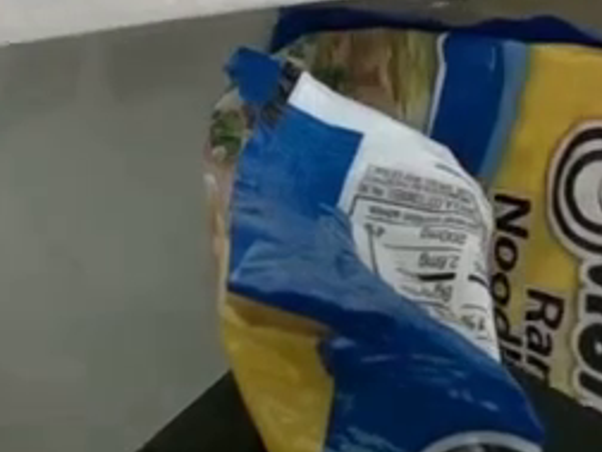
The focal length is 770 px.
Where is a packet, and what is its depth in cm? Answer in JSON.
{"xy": [390, 412], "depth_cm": 6.9}
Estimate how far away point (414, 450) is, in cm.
6.8
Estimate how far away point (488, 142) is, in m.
0.123
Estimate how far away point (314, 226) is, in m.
0.080
